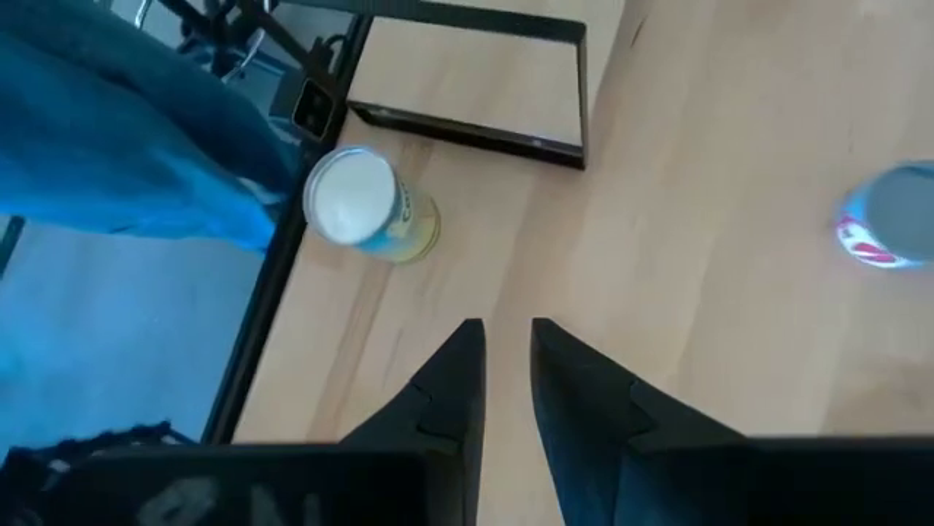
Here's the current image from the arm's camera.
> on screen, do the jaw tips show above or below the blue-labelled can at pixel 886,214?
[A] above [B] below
B
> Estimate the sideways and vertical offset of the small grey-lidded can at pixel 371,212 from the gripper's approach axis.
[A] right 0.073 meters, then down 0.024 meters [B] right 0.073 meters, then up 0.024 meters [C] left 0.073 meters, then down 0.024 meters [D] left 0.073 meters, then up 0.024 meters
C
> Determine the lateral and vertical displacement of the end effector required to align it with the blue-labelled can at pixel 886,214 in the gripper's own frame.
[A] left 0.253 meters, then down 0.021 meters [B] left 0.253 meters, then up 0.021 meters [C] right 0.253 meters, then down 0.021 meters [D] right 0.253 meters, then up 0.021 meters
C
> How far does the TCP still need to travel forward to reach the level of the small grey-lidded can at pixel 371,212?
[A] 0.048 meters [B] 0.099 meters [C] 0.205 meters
C
